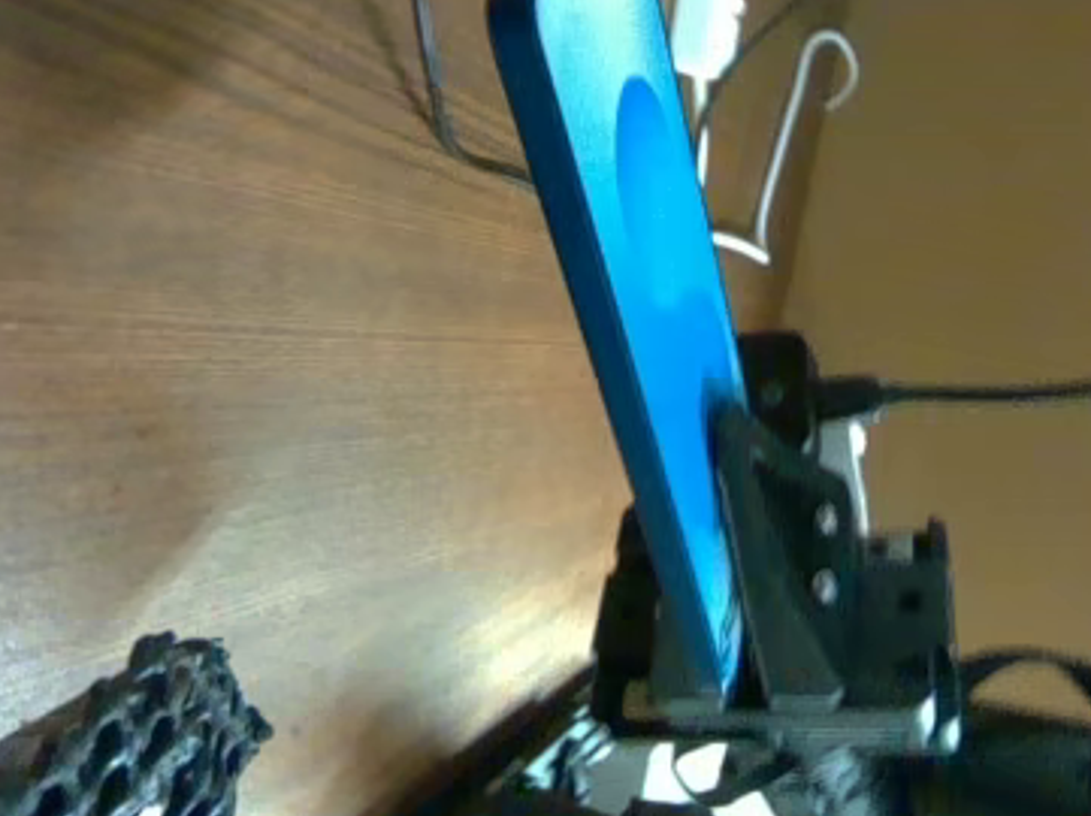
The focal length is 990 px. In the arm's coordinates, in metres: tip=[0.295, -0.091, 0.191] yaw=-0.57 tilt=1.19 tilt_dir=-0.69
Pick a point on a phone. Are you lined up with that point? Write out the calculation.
Phone: pixel (578, 25)
Going straight down, the gripper lands: left of the picture
Error right in the picture ≈ 0.083 m
Error up in the picture ≈ 0.038 m
Picture right, in the arm's axes = (cos(yaw), sin(yaw)) = (cos(-0.57), sin(-0.57)) = (0.842, -0.540)
Picture up, in the arm's axes = (-sin(yaw), cos(yaw)) = (0.540, 0.842)
Move = error right * picture right + error up * picture up = 0.083 * (0.842, -0.540) + 0.038 * (0.540, 0.842) = (0.090, -0.013) m
Goal = tip + move = (0.295, -0.091) + (0.090, -0.013) = (0.385, -0.104) m
Distance to move = sqrt(0.090^2 + (-0.013)^2) = 0.091 m
Lined up (within 0.02 m)? 0.091 >= 0.02, so no
